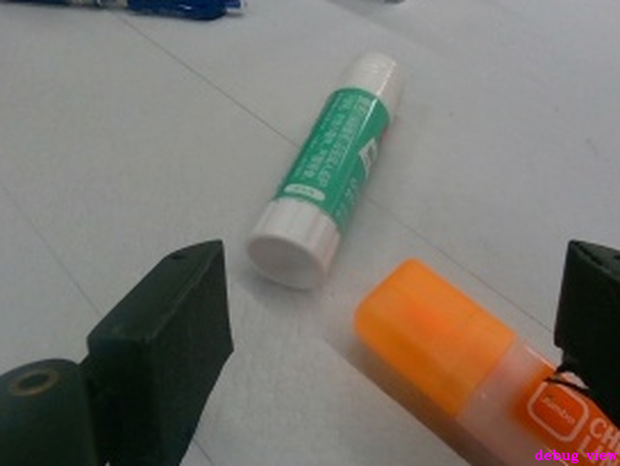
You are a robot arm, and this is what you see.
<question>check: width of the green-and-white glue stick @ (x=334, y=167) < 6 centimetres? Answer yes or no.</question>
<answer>yes</answer>
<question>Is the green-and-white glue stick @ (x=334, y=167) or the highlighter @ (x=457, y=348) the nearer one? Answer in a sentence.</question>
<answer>Of the green-and-white glue stick @ (x=334, y=167) and the highlighter @ (x=457, y=348), the camera is closer to the highlighter.</answer>
